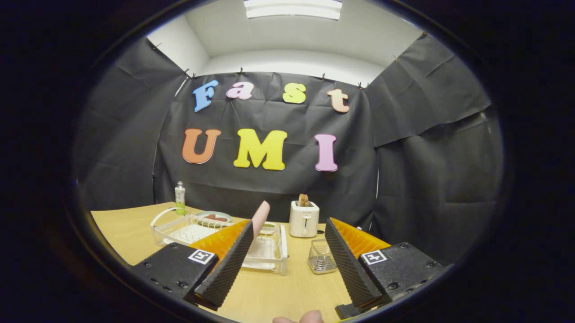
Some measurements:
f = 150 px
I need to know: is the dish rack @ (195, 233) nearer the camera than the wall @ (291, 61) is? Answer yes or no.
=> yes
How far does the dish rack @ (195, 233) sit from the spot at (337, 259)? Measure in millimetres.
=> 555
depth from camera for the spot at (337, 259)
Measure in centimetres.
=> 8.7
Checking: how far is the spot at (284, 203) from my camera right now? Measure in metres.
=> 0.930
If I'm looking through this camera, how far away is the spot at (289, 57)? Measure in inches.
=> 43.1
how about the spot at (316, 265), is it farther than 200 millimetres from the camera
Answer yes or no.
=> yes
